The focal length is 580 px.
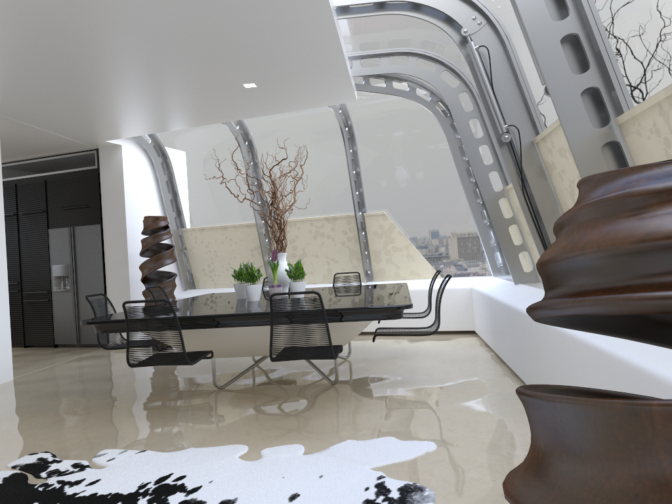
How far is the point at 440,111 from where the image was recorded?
756 centimetres

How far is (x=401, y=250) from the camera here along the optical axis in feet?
27.2

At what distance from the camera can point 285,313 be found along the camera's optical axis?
3812mm

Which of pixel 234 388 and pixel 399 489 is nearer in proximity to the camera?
pixel 399 489

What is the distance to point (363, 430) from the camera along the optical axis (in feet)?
12.2

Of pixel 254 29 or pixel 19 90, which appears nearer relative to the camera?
pixel 254 29

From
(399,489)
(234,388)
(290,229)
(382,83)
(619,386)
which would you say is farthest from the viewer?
(290,229)

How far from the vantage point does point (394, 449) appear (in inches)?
130

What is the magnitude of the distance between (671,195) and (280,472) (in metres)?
2.71

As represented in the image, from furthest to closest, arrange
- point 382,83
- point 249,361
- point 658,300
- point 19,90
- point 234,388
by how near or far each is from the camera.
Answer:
point 382,83 > point 249,361 > point 19,90 > point 234,388 > point 658,300

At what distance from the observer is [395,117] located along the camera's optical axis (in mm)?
7763

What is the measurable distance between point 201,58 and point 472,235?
4.46 m

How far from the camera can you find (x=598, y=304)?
0.76 metres

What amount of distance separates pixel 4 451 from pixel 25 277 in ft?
19.6

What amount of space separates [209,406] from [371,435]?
1.57 meters

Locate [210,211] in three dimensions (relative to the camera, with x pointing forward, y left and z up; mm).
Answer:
(9189, 1984, 637)

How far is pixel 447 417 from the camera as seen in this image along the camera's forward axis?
3.92 meters

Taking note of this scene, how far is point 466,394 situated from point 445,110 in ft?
13.7

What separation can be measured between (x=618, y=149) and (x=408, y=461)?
1.99 metres

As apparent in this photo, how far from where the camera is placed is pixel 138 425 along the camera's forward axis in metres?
4.17

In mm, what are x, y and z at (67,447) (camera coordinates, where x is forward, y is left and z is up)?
(3744, 1729, -1260)

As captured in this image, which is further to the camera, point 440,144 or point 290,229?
point 290,229

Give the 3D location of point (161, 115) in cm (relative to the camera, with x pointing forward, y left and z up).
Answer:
(684, 205, 160)
